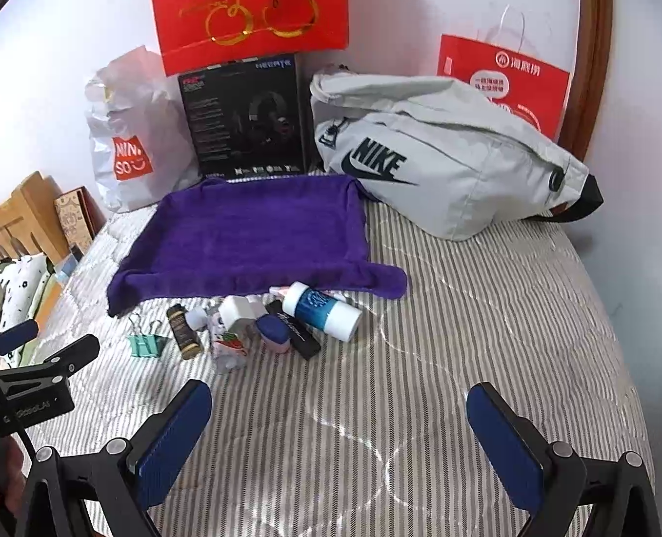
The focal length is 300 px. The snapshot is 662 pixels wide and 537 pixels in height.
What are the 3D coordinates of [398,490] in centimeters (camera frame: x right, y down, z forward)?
(5.5, 18.2, 19.3)

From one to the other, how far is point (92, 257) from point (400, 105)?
0.592 m

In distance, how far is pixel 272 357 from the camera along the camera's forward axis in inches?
11.45

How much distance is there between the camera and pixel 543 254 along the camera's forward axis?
1.249ft

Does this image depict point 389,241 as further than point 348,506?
Yes

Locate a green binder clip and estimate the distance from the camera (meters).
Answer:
(145, 343), 0.291 meters

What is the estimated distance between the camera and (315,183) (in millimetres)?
463

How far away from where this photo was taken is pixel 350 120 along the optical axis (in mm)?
449

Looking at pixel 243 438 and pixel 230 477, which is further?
pixel 243 438

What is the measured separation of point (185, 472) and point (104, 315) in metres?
0.267

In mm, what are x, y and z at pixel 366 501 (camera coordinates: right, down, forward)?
(28, 189, 189)

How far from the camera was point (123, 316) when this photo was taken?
0.337 meters

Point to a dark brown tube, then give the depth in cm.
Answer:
(184, 331), 30.6 cm

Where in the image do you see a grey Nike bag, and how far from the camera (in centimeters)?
(440, 164), 33.9 centimeters

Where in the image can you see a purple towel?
(250, 238)

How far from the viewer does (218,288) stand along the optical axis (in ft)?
1.114

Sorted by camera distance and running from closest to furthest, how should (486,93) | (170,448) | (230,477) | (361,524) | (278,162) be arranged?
(170,448) → (361,524) → (230,477) → (486,93) → (278,162)

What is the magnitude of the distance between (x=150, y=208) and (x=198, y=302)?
31.3cm

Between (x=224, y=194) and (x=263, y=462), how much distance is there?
407mm

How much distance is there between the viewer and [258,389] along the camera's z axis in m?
0.265

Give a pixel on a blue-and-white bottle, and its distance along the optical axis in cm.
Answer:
(324,309), 28.7 cm

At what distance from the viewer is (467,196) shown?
33.4 cm

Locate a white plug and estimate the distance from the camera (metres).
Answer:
[235, 315], 0.270 metres
